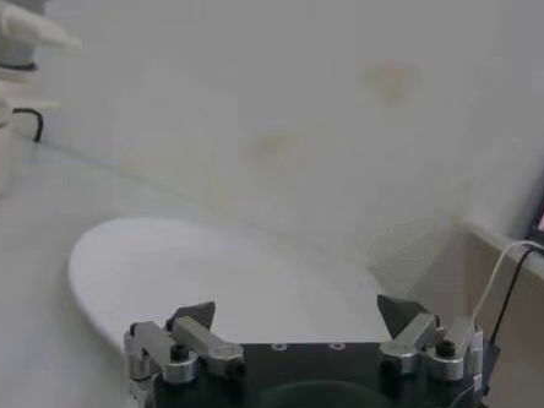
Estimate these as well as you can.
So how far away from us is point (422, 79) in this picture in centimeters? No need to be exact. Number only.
68

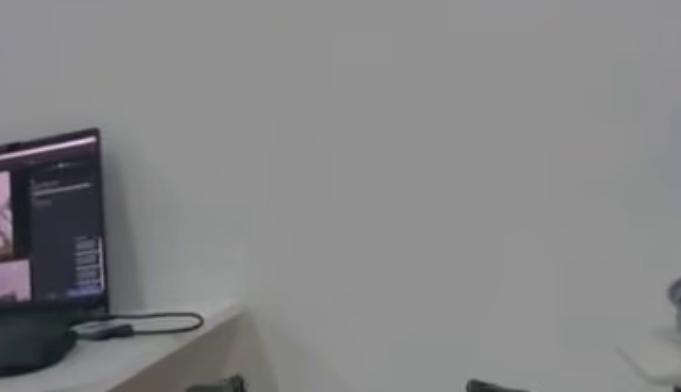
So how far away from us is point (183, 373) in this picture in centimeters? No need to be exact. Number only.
79

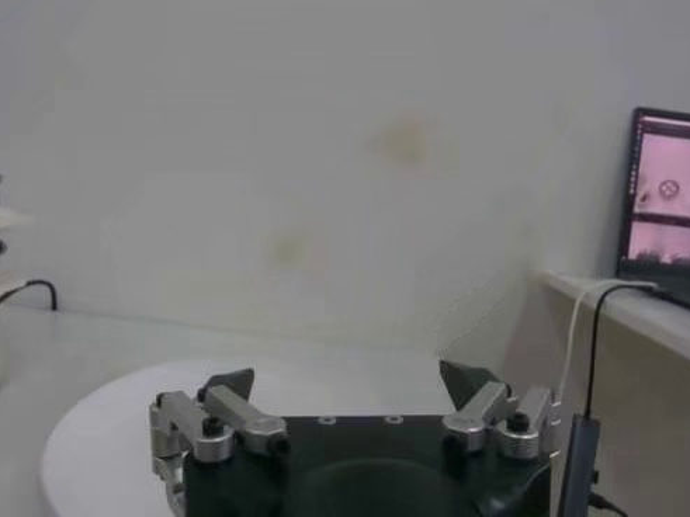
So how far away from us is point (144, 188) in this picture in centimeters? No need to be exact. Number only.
68

